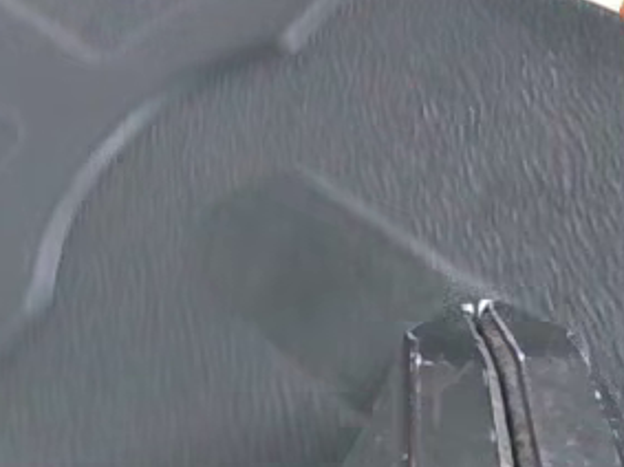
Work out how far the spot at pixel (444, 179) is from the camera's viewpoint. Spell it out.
twelve centimetres
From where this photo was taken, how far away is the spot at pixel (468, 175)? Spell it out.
twelve centimetres
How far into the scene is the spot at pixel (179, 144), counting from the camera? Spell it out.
fifteen centimetres
